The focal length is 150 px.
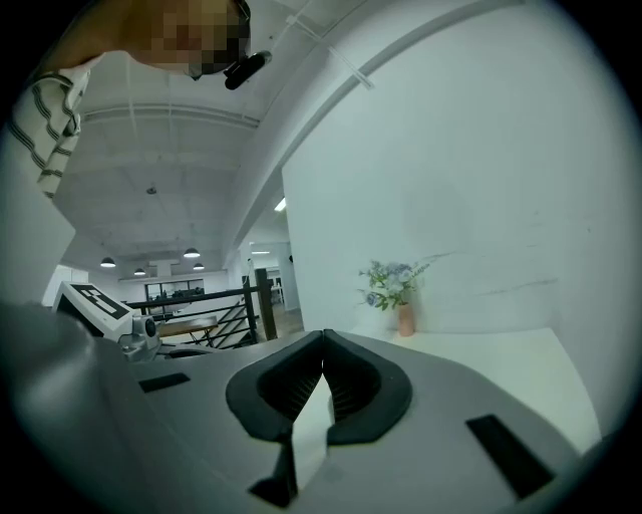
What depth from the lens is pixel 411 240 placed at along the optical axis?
519mm

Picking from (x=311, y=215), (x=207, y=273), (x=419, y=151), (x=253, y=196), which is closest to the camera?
(x=419, y=151)

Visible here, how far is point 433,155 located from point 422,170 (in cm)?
7.1

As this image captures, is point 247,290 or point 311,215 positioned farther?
point 247,290

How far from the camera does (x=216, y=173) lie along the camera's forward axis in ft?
8.856

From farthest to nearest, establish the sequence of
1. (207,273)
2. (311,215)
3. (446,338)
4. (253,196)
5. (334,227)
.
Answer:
(207,273), (253,196), (311,215), (334,227), (446,338)

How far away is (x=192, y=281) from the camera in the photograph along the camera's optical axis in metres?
4.075

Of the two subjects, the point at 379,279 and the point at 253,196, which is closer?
the point at 379,279

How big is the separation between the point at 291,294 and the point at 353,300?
4429mm

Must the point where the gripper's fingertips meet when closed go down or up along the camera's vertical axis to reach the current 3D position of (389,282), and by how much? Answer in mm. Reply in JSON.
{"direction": "down", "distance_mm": 39}

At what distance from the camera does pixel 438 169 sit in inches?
16.16

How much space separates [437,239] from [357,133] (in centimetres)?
65.5

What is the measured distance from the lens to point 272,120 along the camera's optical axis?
1.417 meters

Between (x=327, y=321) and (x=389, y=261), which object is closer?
(x=389, y=261)

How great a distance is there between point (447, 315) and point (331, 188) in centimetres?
82.1

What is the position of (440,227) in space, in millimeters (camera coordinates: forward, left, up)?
(434, -405, 94)

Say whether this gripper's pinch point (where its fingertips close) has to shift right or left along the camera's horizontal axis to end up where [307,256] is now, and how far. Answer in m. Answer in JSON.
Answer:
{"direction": "left", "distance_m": 0.093}

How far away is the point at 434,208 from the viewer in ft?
1.454

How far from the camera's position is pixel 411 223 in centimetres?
51.4

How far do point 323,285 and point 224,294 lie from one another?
156.0cm

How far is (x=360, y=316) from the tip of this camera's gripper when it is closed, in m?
0.695

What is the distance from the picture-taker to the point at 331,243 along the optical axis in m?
0.858

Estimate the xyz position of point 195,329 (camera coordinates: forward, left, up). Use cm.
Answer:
(108.1, 117.6, -69.4)

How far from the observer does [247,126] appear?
1.784 m

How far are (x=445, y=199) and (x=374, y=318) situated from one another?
570 millimetres

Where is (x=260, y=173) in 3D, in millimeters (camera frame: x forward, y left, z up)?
(1656, 753, 1007)

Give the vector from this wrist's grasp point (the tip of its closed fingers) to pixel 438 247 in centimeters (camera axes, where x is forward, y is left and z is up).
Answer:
(33.8, -40.9, 7.9)
